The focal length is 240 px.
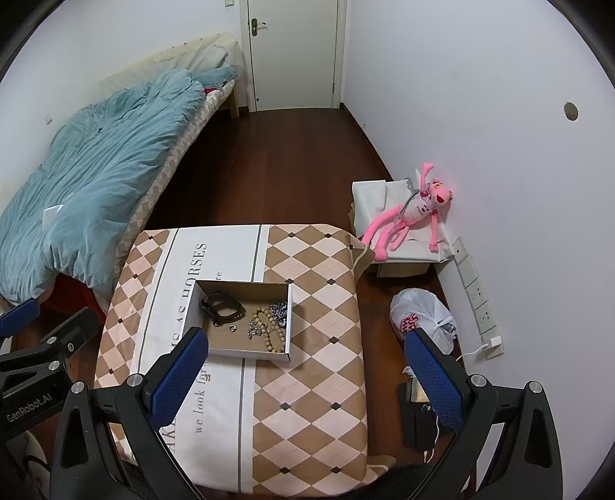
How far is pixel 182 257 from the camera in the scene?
19.82 inches

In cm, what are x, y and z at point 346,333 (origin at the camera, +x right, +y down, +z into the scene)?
(7.4, 13.0, 41.4)

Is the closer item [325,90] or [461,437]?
[461,437]

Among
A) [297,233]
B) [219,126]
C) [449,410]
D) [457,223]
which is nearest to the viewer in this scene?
[449,410]

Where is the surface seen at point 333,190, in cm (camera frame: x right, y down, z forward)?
(15.7, -40.6, 131.7)

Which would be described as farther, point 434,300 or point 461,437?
point 434,300

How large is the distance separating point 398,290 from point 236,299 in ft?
2.40

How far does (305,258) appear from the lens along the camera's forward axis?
50.4cm

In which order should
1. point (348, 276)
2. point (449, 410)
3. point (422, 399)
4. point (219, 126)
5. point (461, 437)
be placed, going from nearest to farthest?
point (461, 437) → point (449, 410) → point (348, 276) → point (422, 399) → point (219, 126)

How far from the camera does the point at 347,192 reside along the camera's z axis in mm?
1315

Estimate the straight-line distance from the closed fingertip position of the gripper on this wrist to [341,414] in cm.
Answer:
30.2

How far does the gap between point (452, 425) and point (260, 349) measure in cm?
37.6

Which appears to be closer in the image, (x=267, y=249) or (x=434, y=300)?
(x=267, y=249)

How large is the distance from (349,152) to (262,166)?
2.068ft

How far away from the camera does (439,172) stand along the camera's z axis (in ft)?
2.60

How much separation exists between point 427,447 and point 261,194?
56.84 inches

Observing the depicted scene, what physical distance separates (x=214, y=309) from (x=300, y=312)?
6.49 inches

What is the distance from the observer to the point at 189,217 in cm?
119.0

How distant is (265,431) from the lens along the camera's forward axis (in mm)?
313

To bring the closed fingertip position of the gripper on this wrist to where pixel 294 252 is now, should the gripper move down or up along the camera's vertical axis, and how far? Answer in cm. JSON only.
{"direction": "up", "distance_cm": 5.5}

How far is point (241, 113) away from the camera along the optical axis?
6.684ft

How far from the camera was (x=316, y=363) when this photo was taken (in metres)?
0.38

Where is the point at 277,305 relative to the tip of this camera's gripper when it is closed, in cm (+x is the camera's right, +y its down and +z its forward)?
(-5.4, 4.6, 30.8)

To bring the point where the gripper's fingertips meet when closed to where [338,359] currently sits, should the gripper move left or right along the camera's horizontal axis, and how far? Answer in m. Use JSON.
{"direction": "right", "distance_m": 0.055}

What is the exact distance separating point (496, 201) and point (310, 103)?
7.055 feet

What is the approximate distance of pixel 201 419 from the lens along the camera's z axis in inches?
12.42

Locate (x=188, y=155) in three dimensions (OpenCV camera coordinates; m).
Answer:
(-0.935, -0.844, 1.579)
